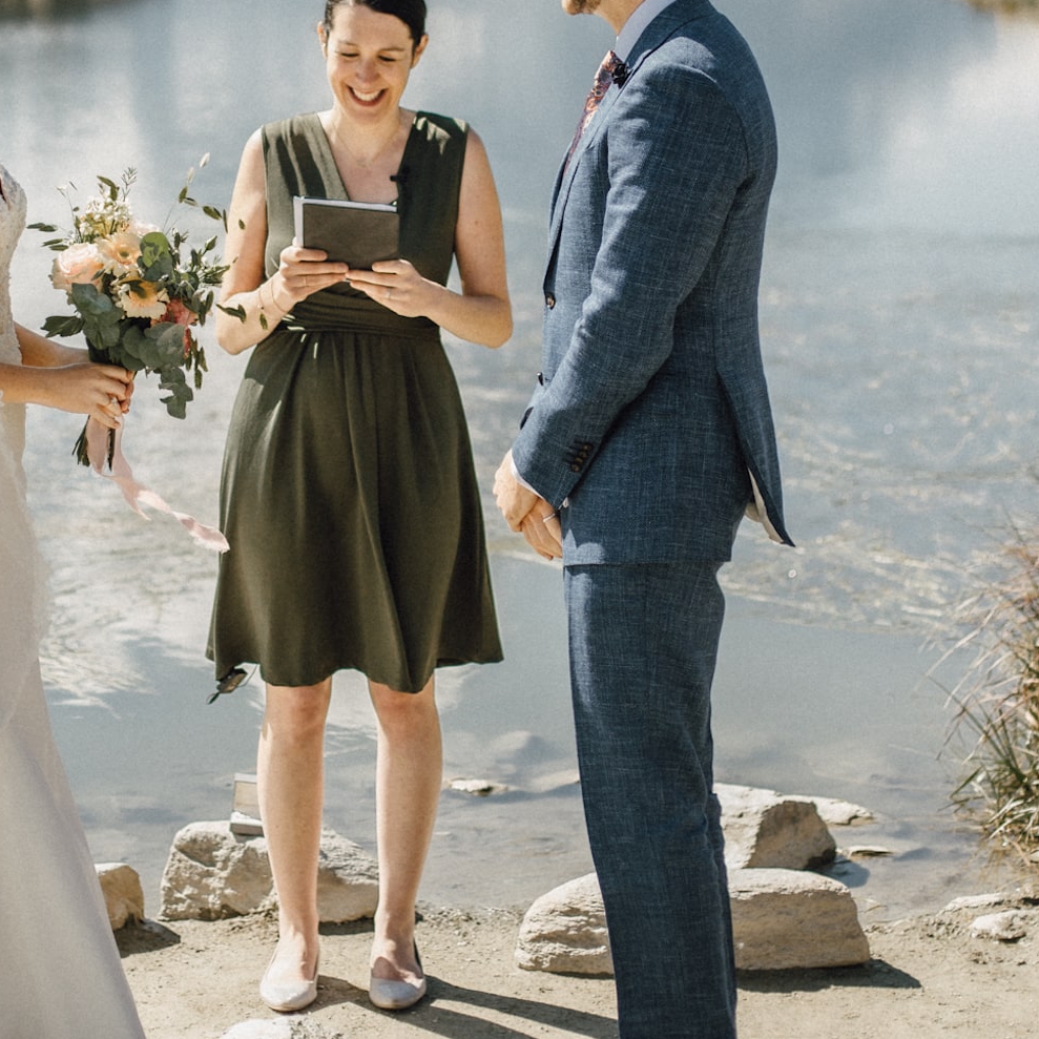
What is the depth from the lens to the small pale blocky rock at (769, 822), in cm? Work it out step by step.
Edge pixels: (723, 834), (832, 835)
Physical size parallel to the image plane ≈ 26.4 cm
Size in pixels = √((832 - 723)² + (835 - 834)²) = 109 px
Focal length ≈ 2100 px
Depth = focal length · physical size / size in pixels = 2100 · 26.4 / 109 = 508.6 cm
